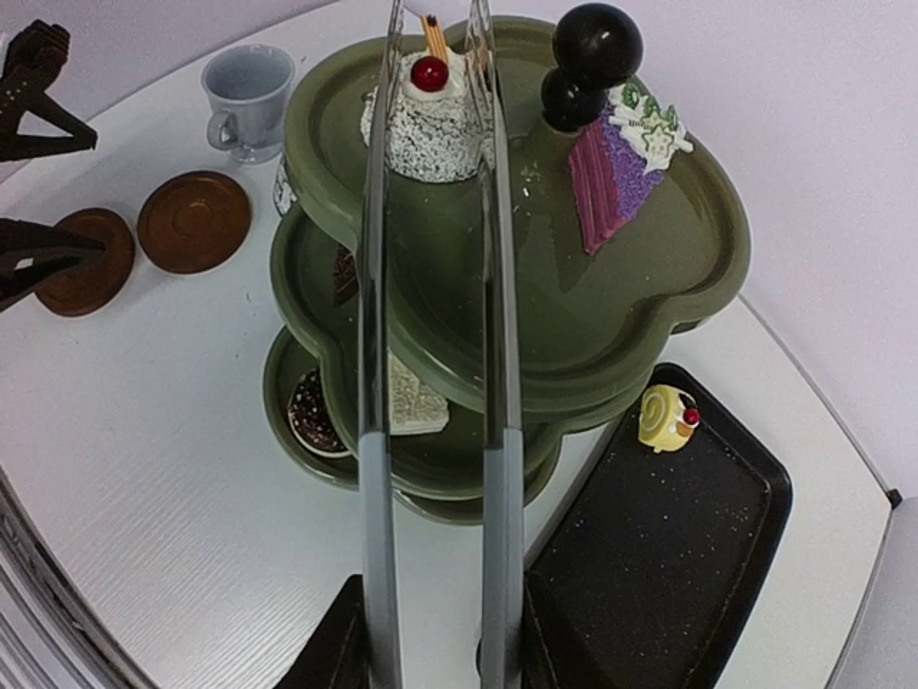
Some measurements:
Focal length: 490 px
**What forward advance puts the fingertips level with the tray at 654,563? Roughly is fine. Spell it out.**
Eight inches.

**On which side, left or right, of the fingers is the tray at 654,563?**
Right.

